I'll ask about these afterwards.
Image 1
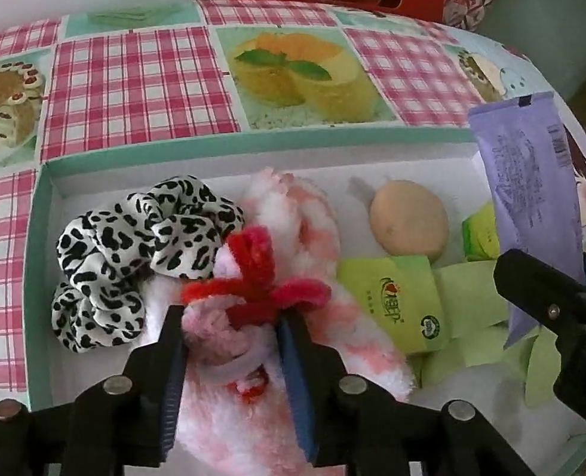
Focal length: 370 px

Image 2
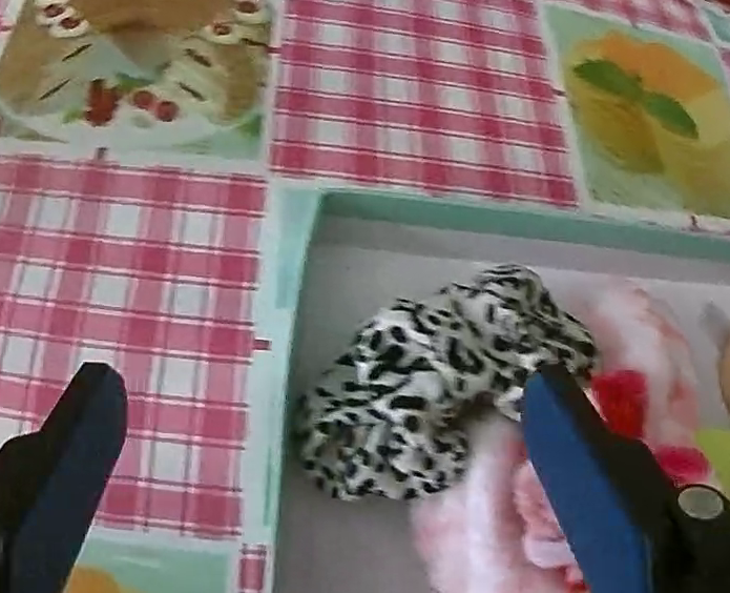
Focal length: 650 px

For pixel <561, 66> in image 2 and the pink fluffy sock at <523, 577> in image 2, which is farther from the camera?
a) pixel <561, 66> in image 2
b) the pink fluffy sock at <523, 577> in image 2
a
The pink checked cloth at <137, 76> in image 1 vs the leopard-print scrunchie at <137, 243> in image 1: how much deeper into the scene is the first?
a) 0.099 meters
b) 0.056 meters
a
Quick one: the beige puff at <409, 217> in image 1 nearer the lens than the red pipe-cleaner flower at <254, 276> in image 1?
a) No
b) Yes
a
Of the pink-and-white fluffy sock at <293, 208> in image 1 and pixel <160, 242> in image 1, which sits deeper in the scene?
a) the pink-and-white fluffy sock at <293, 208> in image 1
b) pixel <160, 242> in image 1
a
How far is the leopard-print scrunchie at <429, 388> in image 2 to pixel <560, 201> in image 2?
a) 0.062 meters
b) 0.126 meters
b
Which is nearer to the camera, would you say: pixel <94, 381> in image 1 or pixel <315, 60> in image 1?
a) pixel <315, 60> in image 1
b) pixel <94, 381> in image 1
b
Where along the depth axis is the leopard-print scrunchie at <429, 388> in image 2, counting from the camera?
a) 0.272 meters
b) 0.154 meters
b
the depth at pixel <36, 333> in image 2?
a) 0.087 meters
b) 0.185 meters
b
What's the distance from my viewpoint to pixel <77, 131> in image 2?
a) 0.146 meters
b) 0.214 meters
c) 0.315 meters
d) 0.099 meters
b
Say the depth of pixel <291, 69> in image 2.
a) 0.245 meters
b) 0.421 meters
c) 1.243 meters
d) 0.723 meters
a
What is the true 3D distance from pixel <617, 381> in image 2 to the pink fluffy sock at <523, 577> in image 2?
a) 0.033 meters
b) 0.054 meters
b
